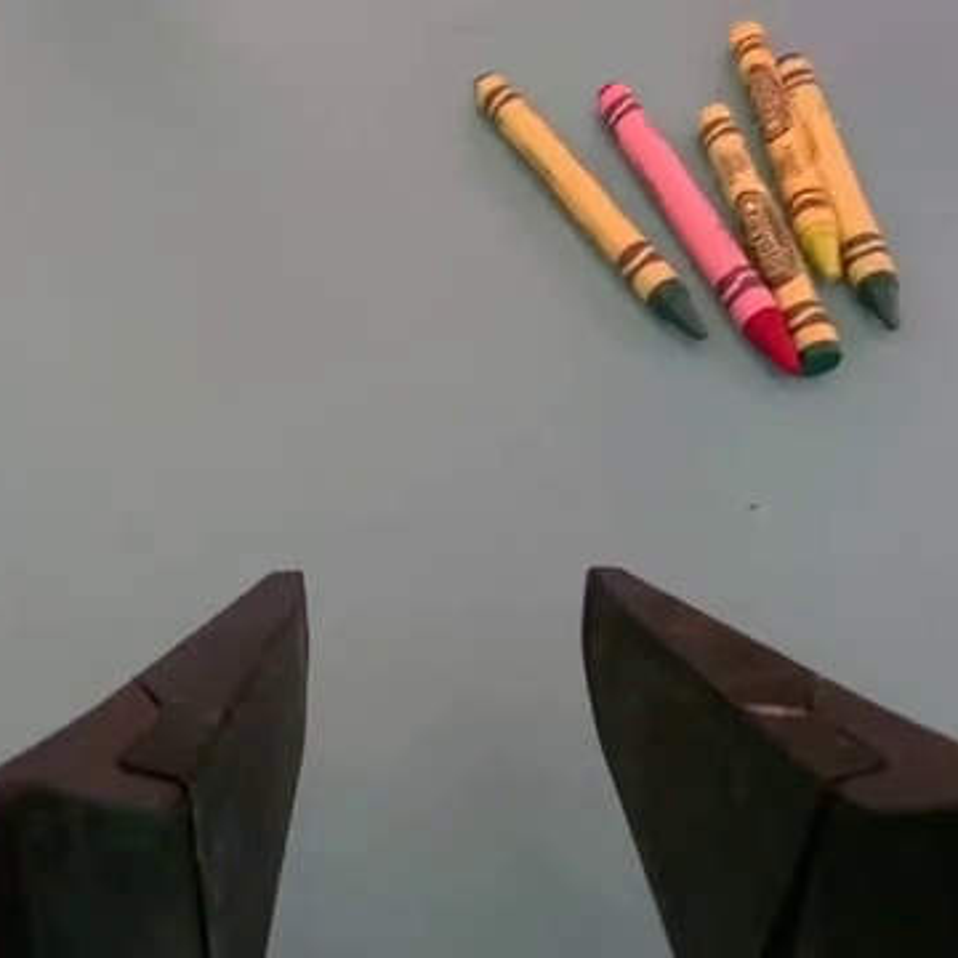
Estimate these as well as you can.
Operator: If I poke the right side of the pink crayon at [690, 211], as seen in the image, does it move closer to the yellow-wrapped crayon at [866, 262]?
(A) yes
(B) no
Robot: B
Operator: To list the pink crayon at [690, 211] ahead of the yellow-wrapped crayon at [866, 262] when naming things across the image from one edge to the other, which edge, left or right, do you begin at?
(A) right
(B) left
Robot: B
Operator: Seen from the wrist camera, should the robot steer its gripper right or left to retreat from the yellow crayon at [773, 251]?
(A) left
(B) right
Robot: A
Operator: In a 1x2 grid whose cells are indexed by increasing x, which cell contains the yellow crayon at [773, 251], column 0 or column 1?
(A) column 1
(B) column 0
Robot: A
